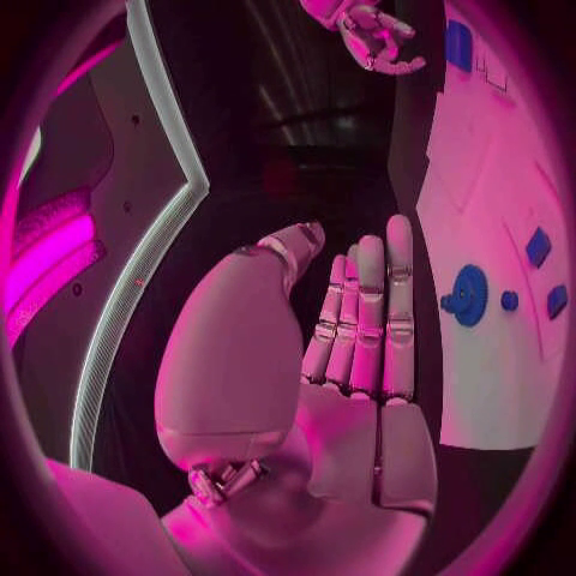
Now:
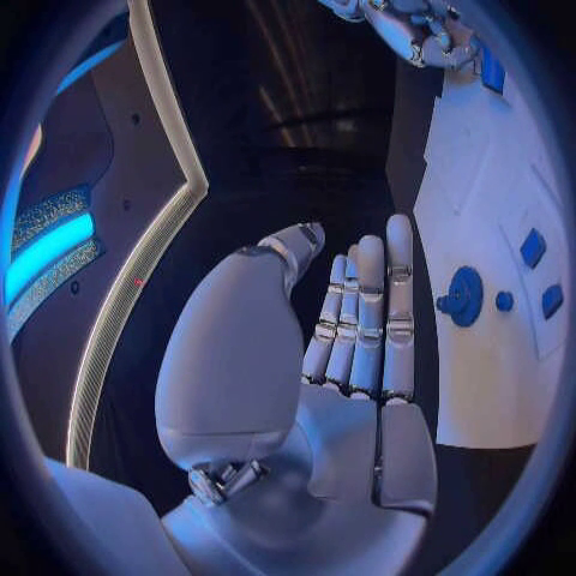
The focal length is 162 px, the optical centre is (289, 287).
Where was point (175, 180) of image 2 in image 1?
[176, 181]
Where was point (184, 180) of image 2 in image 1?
[184, 180]
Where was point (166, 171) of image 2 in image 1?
[166, 171]
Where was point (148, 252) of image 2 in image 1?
[149, 253]
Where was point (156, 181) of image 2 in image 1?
[157, 182]
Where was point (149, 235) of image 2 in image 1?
[150, 236]
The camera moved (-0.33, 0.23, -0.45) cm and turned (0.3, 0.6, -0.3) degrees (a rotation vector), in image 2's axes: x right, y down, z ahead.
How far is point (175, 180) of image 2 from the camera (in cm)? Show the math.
In image 1: (176, 181)
Lens distortion: too large to triangulate
Depth ≈ 123.9 cm
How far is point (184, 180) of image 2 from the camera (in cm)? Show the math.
In image 1: (184, 180)
Lens distortion: too large to triangulate
Depth ≈ 130.4 cm
